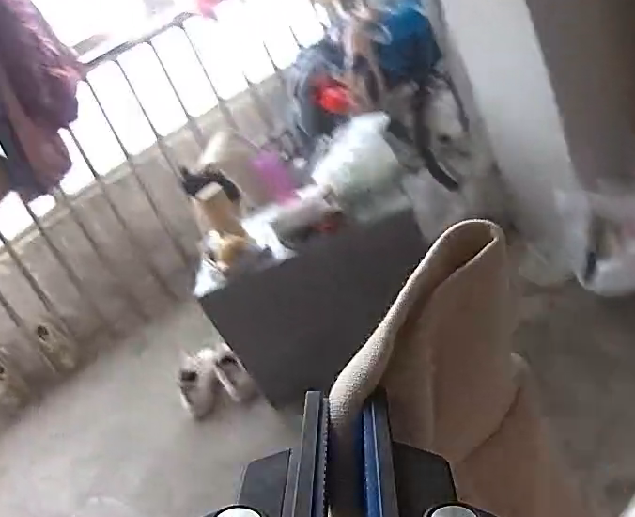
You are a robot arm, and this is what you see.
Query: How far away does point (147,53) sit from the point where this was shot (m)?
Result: 2.137
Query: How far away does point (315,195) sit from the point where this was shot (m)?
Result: 1.375
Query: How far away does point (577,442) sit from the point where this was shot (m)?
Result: 1.013
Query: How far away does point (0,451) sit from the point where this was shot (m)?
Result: 1.976
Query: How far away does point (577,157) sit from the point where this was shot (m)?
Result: 1.343
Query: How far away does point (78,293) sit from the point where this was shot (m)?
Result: 2.249
